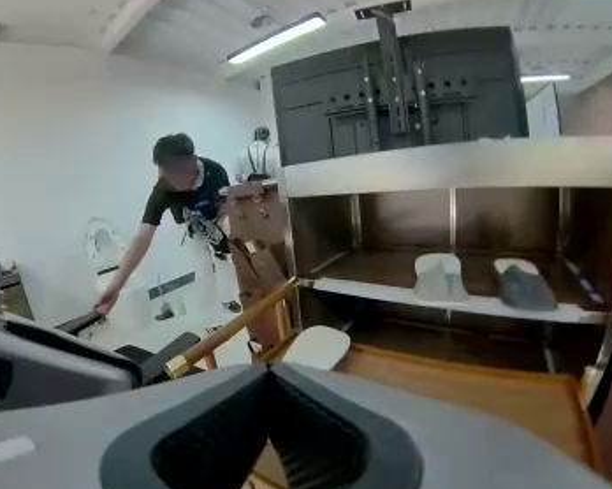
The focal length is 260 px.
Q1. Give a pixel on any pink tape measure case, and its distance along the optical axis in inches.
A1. I can't see the pink tape measure case here.

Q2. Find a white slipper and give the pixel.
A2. <437, 275>

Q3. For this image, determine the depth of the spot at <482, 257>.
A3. 29.0 inches

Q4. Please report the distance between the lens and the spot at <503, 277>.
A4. 19.9 inches

